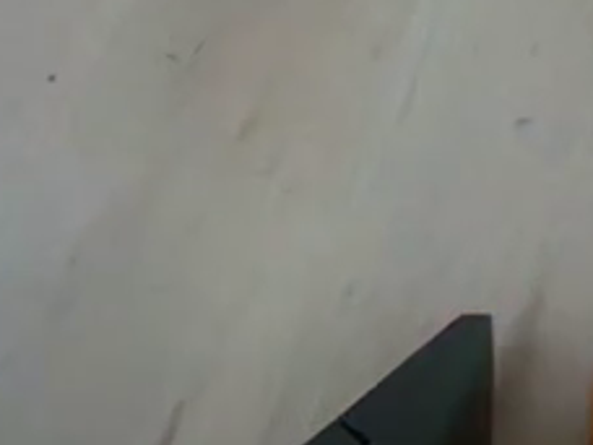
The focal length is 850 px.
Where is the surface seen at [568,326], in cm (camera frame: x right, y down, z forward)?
(3.3, 1.3, 9.9)

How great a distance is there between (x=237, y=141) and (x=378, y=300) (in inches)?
1.16

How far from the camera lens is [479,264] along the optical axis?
103 millimetres

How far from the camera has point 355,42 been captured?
118 mm

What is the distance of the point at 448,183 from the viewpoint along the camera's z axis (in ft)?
0.35

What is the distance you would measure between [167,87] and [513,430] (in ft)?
0.21

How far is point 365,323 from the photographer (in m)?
0.10

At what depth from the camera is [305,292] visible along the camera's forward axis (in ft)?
0.35

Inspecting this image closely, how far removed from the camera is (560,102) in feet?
0.35

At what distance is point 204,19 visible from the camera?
0.12 m

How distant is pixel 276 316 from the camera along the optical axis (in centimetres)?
10.8

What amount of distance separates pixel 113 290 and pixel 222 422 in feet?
0.07

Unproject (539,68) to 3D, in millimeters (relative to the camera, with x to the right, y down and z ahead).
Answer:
(33, -21, 110)

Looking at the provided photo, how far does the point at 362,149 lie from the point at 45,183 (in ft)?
0.14

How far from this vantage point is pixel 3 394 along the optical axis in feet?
0.36

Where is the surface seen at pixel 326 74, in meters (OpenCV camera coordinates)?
(0.005, -0.020, 0.118)
